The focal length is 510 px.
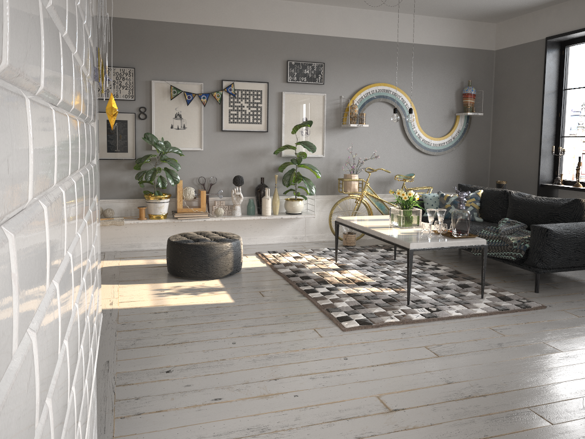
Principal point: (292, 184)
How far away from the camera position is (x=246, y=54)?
20.0ft

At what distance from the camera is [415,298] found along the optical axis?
4.11 m

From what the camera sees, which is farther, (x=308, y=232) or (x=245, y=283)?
(x=308, y=232)

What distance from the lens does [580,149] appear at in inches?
1654

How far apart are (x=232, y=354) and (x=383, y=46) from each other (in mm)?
4859

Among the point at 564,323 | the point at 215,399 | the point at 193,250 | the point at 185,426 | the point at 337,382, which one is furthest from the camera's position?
the point at 193,250

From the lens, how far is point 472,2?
20.2ft

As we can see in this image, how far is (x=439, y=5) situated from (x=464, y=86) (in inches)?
51.4

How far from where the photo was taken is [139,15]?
567cm

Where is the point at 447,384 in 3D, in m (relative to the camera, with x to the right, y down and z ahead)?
(0.82, 1.06, 2.68)

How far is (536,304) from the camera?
3.99 metres

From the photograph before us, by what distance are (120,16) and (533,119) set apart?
5217 mm

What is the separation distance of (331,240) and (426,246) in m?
2.74

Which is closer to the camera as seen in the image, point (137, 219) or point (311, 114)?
point (137, 219)

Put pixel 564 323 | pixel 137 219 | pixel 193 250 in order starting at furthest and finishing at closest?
1. pixel 137 219
2. pixel 193 250
3. pixel 564 323

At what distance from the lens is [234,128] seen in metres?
6.10

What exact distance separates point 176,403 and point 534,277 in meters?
3.82

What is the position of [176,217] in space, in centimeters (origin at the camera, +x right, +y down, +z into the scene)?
(-131, 37, 568)

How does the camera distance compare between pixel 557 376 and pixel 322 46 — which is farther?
pixel 322 46

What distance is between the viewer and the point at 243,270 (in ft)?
16.5

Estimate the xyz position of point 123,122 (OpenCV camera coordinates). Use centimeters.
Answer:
(-190, -70, 570)

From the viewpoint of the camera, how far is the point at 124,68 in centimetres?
565

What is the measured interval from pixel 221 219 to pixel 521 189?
3995 millimetres
